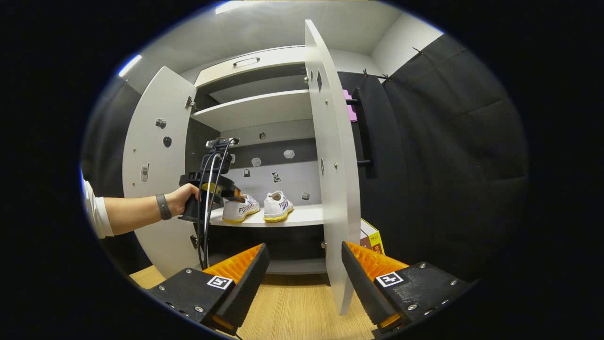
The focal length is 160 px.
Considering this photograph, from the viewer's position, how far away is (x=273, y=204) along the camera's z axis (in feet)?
1.36

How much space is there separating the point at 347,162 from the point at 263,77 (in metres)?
0.61

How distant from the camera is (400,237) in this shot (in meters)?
0.77

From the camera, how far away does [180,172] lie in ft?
1.36

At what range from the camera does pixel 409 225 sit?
76.7cm

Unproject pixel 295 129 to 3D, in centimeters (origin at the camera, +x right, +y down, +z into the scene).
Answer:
(-3.2, -23.2, 74.3)

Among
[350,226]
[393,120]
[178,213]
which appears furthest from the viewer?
[393,120]

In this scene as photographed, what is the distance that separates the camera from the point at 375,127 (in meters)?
0.87

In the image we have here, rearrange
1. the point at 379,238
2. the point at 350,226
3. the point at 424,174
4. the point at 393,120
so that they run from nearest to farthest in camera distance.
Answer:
the point at 350,226 < the point at 379,238 < the point at 424,174 < the point at 393,120

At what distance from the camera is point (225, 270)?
0.08 metres

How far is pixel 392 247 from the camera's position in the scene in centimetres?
77.3

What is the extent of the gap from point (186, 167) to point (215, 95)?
42.6 centimetres

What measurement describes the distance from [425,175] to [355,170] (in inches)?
34.39

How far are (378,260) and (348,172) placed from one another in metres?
0.10

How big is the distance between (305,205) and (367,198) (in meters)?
0.41

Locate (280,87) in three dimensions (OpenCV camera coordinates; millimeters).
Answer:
(-101, -452, 623)

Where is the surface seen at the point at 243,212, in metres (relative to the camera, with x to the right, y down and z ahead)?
(-0.197, 0.161, 0.461)

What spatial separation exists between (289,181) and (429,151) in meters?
0.84

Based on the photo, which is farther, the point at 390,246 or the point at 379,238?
the point at 390,246

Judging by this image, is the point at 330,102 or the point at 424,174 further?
the point at 424,174

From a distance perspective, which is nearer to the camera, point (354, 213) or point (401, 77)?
point (354, 213)

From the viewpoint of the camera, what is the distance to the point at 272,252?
54.3 cm

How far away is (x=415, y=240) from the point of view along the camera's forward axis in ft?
2.25
